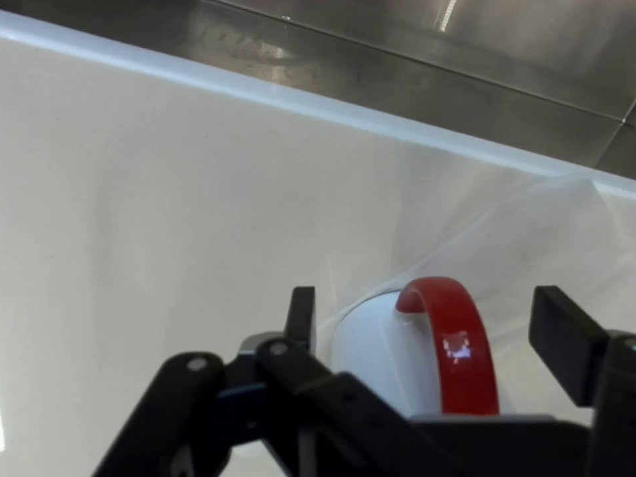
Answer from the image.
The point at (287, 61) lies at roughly 0.332 meters from the camera.
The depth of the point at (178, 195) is 0.195 meters.
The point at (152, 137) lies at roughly 0.181 meters from the camera.
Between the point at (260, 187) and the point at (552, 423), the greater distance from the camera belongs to the point at (260, 187).
